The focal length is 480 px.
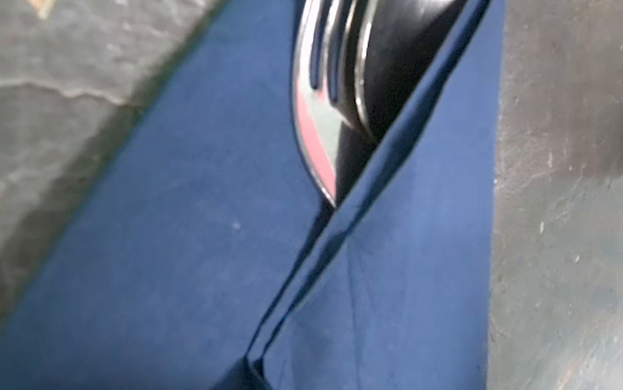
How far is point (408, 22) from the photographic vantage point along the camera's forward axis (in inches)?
3.83

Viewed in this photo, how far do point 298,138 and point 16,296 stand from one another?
0.051m

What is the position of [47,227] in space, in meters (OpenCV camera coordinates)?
(-0.036, 0.004, 0.062)

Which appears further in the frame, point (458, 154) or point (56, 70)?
point (458, 154)

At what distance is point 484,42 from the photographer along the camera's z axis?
4.83 inches

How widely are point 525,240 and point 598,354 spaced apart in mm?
147

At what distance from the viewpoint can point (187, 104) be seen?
73 millimetres

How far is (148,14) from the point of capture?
69 mm

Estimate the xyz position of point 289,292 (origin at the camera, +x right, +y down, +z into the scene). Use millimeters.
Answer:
(-4, 17, 91)

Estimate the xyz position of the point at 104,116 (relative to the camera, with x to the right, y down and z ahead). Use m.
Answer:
(-0.029, -0.010, 0.066)

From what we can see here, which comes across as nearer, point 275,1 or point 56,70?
point 56,70

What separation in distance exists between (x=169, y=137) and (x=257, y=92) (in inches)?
0.70

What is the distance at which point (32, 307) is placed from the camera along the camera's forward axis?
61mm

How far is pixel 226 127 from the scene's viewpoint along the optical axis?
7.8cm

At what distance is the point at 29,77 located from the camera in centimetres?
5.9

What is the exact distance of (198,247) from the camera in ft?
0.252

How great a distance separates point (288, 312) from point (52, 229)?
4.5cm

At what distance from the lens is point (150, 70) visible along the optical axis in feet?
0.231

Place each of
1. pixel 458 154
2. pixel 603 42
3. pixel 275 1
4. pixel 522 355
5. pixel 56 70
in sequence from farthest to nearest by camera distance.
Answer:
pixel 603 42, pixel 522 355, pixel 458 154, pixel 275 1, pixel 56 70

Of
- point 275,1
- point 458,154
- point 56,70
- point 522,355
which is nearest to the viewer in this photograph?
point 56,70

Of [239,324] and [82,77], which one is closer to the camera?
[82,77]

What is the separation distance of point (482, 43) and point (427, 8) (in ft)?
0.095

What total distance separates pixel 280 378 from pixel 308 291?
1.6cm
